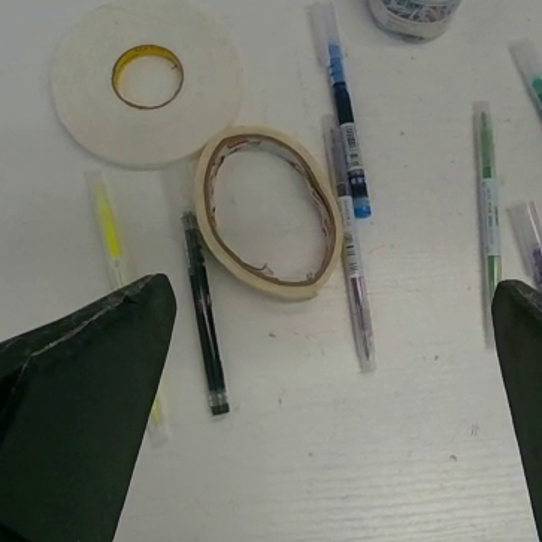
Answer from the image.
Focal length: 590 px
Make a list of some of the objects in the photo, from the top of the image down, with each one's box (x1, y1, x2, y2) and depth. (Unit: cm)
1. blue pen: [309, 3, 372, 218]; 37.7 cm
2. green pen: [473, 102, 502, 308]; 36.7 cm
3. masking tape roll: [194, 127, 343, 302]; 33.8 cm
4. yellow pen: [85, 170, 169, 443]; 32.5 cm
5. black pen: [182, 209, 230, 417]; 31.1 cm

